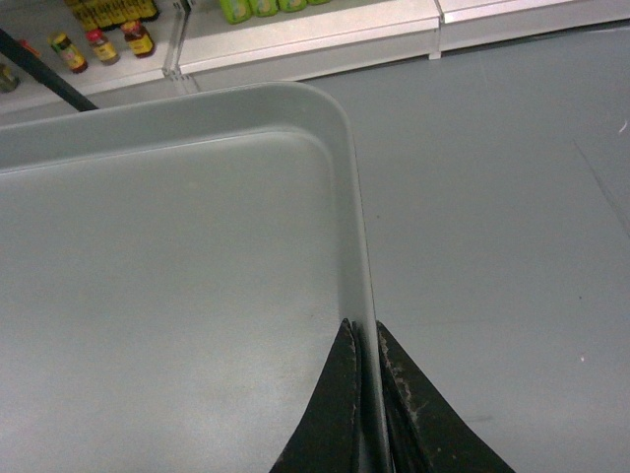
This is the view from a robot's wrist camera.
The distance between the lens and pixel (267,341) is 0.108 meters.
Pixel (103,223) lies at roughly 0.138 meters from the camera.
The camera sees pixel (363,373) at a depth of 0.077 meters.
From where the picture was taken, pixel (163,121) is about 0.144 meters away.
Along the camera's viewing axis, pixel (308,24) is 1.335 meters out.
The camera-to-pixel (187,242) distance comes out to 0.131 meters.
